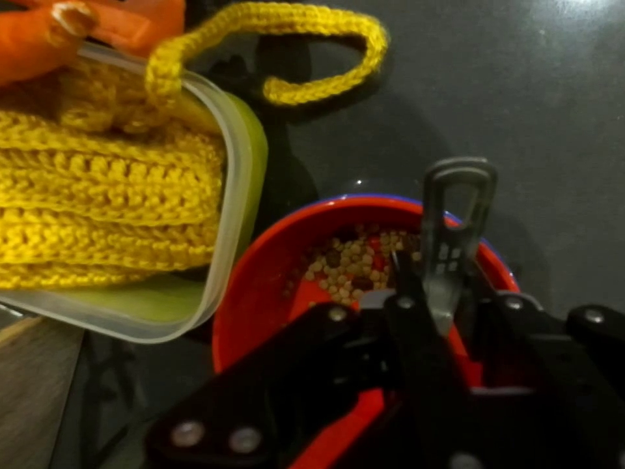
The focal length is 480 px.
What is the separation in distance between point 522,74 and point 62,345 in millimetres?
279

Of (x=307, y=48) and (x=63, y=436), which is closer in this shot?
(x=307, y=48)

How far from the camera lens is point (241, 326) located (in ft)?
0.758

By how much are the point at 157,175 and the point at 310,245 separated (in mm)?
82

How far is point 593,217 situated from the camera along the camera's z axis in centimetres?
22.3

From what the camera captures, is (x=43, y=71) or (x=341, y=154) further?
(x=341, y=154)

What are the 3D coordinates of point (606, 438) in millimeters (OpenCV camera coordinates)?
(45, 31, 70)

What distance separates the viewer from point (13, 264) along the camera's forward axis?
212 millimetres

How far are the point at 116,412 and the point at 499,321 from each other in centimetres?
27.6

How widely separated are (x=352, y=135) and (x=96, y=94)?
0.115 meters

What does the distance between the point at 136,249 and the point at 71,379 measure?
0.482ft

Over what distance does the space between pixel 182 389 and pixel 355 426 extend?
0.114 m

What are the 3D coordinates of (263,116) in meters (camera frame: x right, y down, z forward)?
(-0.025, -0.060, 0.248)

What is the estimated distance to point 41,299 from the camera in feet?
0.732

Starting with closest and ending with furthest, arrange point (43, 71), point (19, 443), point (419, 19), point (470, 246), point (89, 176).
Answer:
point (470, 246)
point (43, 71)
point (89, 176)
point (419, 19)
point (19, 443)

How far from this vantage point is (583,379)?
87 millimetres

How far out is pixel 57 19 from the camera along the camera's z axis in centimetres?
14.9

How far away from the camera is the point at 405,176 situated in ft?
0.786

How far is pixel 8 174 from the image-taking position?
20.2cm

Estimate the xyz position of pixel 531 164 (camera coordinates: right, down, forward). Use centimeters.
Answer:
(10.6, -3.4, 22.4)

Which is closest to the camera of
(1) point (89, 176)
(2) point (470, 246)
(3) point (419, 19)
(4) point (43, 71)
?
(2) point (470, 246)

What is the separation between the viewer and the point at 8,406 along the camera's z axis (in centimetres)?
25.1

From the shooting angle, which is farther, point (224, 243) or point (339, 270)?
point (339, 270)
